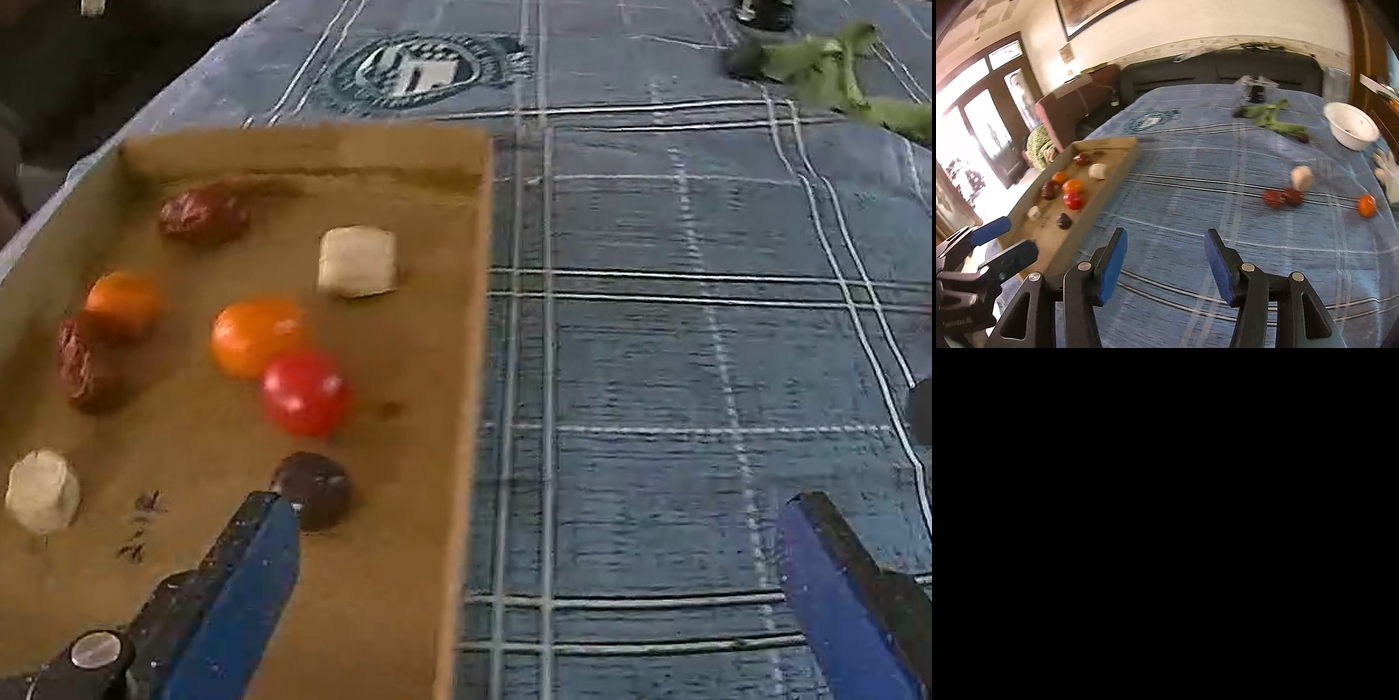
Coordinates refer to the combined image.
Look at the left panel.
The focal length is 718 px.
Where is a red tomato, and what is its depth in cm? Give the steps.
Position in the image: (302, 390)
Opposite edges: (281, 353), (328, 437)
Apparent span = √((328 - 281)² + (437 - 353)²) = 96 px
Actual span ≈ 3.3 cm
Depth = focal length × actual span / apparent span = 718 × 3.3 / 96 = 24.7 cm
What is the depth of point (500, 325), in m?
0.29
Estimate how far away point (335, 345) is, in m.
0.27
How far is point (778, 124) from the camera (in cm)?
41.1
